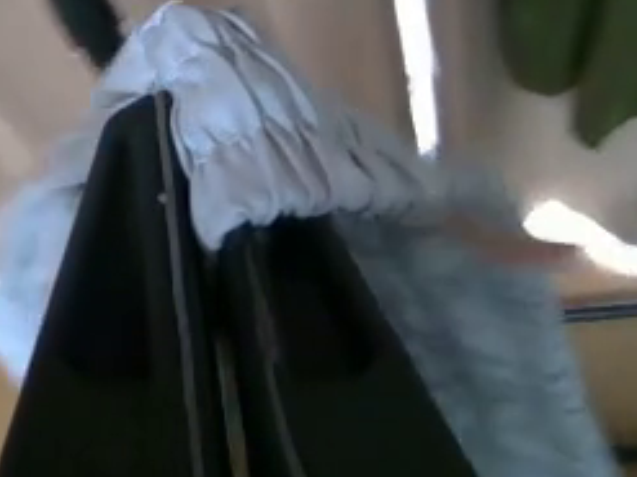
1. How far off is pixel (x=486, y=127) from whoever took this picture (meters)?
approx. 0.926 m
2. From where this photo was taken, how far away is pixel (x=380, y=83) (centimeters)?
approx. 84.3 cm
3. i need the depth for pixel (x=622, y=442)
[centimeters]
approx. 112.9 cm
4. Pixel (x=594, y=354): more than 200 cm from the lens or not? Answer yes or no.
no
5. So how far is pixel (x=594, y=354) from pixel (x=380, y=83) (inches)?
approx. 20.3 in
